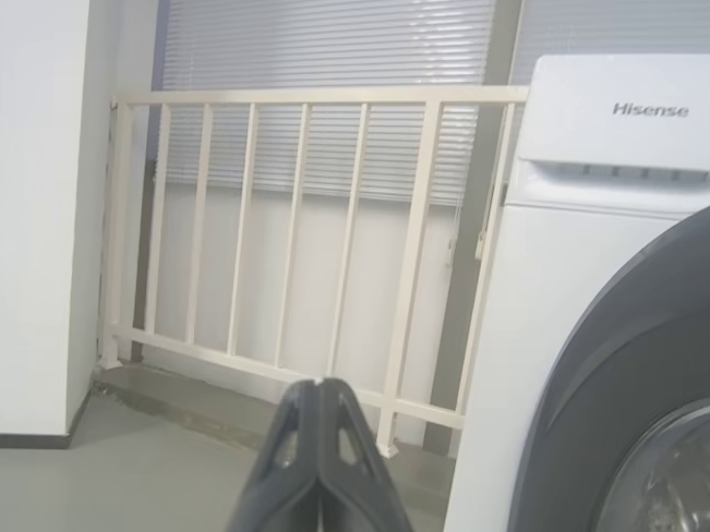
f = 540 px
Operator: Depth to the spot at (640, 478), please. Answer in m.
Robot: about 0.426 m
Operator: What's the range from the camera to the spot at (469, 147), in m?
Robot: about 1.345 m
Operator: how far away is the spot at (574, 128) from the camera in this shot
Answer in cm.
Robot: about 44.8 cm
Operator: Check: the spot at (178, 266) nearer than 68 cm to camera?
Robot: no
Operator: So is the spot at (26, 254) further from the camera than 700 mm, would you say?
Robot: yes
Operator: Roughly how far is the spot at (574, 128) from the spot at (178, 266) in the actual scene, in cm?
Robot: about 144.8 cm
